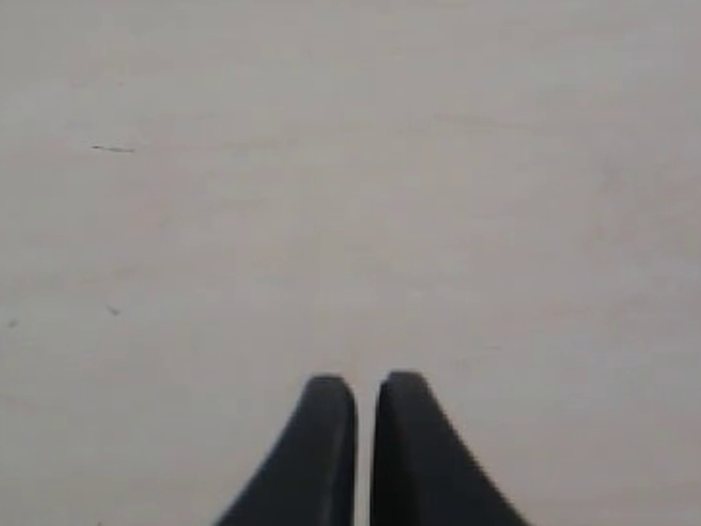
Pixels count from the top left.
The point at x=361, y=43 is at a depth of 53cm.
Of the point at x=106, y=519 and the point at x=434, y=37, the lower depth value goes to the point at x=106, y=519.
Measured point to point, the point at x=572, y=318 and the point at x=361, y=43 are 24cm apart.
